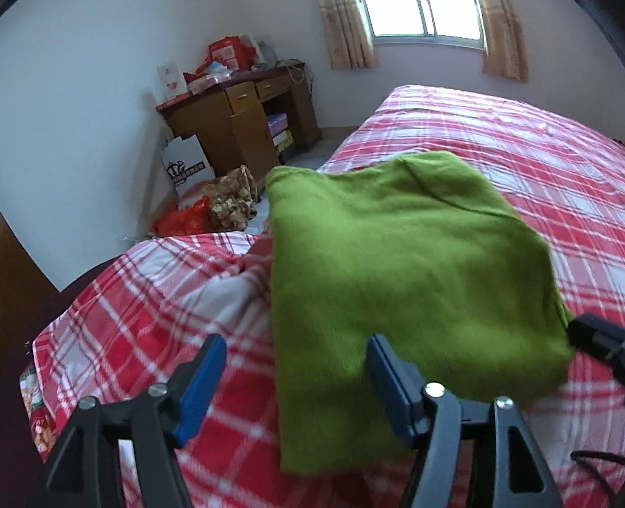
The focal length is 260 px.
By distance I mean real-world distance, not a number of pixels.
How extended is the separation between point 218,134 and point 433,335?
1600mm

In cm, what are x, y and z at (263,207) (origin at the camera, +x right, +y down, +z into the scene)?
(-28.9, -27.9, 152.2)

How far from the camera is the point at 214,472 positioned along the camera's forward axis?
101mm

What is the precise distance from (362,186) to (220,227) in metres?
1.297

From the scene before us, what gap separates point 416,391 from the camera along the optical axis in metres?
0.070

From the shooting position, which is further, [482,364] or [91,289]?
[91,289]

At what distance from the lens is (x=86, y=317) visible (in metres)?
0.212

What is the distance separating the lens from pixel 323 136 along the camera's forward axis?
229.8 cm

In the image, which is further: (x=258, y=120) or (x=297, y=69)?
(x=297, y=69)

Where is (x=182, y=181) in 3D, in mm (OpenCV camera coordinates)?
(-858, -501, 1540)

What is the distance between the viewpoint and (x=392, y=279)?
0.454 ft

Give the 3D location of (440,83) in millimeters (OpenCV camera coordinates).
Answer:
(1053, -1387, 1584)

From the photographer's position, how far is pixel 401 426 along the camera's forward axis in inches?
2.43

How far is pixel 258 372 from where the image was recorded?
151mm

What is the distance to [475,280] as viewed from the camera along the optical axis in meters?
0.130

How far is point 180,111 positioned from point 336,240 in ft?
5.523

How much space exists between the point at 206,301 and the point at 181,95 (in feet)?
5.258

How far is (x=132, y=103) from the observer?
45.15 inches

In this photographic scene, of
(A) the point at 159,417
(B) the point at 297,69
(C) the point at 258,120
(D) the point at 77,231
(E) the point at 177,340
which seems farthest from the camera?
(B) the point at 297,69

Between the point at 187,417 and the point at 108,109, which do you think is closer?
the point at 187,417

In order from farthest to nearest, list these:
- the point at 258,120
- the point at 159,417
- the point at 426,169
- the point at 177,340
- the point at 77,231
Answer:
the point at 258,120, the point at 77,231, the point at 426,169, the point at 177,340, the point at 159,417

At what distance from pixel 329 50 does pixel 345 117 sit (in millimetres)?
663

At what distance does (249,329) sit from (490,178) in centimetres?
35.7
